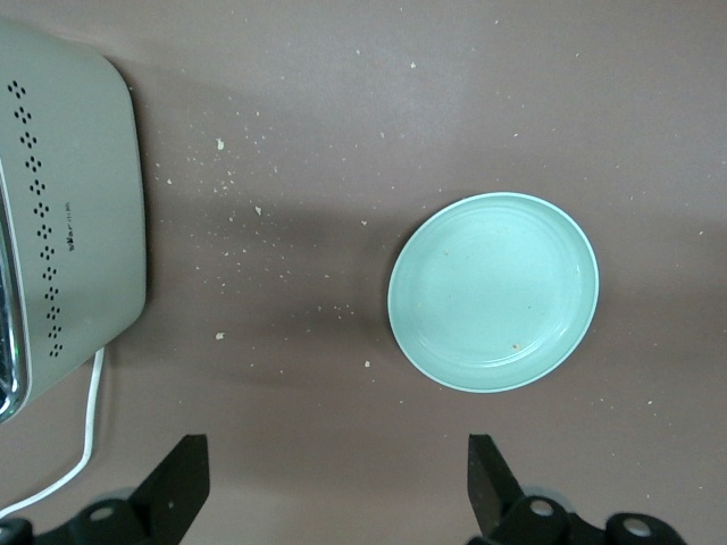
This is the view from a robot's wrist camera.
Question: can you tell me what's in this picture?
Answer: a round mint-green plate sits on a crumb-covered grey-brown surface, with a pale toaster on the left and dark gripper fingers along the bottom edge.

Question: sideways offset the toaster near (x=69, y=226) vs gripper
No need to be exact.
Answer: 18 cm to the left

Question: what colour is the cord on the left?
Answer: white

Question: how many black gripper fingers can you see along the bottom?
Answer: two

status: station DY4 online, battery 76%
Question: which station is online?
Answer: station DY4 is online.

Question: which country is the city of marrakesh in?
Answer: morocco

